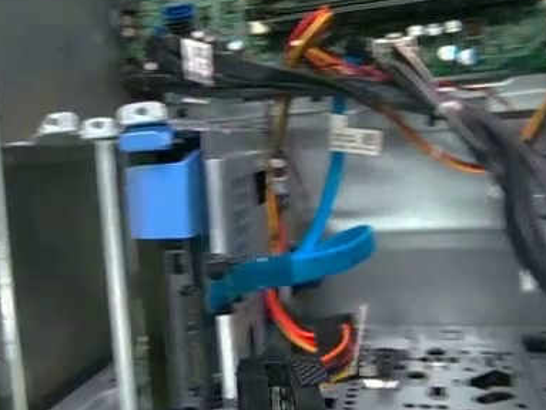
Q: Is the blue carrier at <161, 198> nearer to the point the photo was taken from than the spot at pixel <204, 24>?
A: yep
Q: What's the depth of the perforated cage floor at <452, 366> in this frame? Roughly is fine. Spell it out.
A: three hundred two millimetres
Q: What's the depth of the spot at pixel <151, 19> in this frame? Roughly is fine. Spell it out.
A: three hundred thirty-three millimetres
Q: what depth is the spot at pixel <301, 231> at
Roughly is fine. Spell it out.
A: three hundred twelve millimetres
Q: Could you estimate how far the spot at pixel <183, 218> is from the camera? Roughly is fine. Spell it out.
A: one hundred ninety-five millimetres
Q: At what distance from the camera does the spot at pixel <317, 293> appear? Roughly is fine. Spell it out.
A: three hundred forty-five millimetres
